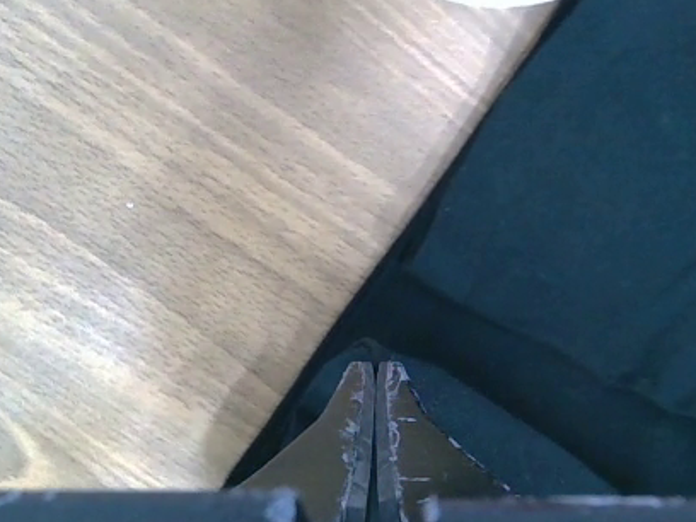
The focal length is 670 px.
<question>How far does the spot at pixel (442, 7) lie from the point of view of this shot, in cm? Answer in a sentence.</question>
<answer>In camera coordinates, the spot at pixel (442, 7) has a depth of 21.5 cm.</answer>
<question>does the spot at pixel (28, 447) sit closer to the lens than the spot at pixel (662, 152) does
(Y/N)</question>
<answer>Y.</answer>
<question>What distance separates the spot at pixel (285, 278) from the camera, in cm? Answer in a sentence.</question>
<answer>The estimated depth of the spot at pixel (285, 278) from the camera is 20.8 cm.</answer>
<question>Find the distance between the spot at pixel (545, 210) and the camera. (Unit: cm) Answer in a sentence.</question>
<answer>From the lens, the spot at pixel (545, 210) is about 21.9 cm away.</answer>
<question>Depth reading at the spot at pixel (96, 333), in cm? Answer in a sentence.</question>
<answer>The spot at pixel (96, 333) sits 19.8 cm from the camera.</answer>
<question>Let me know the depth of the spot at pixel (304, 371). (Unit: cm) Answer in a sentence.</question>
<answer>The distance from the camera to the spot at pixel (304, 371) is 20.9 cm.</answer>
